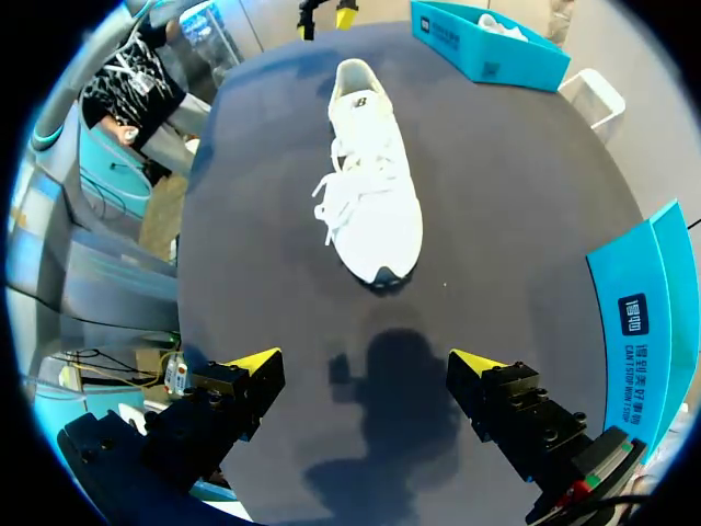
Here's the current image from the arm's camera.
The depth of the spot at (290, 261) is 28cm.
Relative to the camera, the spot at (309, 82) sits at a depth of 38cm.
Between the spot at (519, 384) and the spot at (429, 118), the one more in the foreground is the spot at (519, 384).
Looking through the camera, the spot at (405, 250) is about 22cm away.
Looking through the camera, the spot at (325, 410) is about 23cm away.
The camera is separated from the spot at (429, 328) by 24cm.
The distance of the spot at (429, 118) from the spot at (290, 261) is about 31cm.
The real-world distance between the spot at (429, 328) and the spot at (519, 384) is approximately 18cm.
